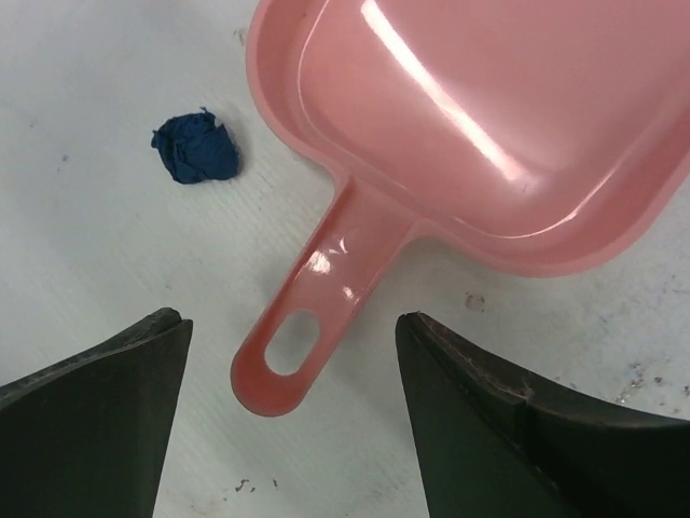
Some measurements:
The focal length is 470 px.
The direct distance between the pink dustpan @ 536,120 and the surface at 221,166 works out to 0.116 metres.
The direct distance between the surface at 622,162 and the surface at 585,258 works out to 0.044 metres.
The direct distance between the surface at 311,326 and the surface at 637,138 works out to 0.134 metres.
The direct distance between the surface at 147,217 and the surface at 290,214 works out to 0.065 metres.
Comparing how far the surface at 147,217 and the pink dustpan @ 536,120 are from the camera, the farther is the surface at 147,217.
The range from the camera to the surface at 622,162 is 0.167 metres.
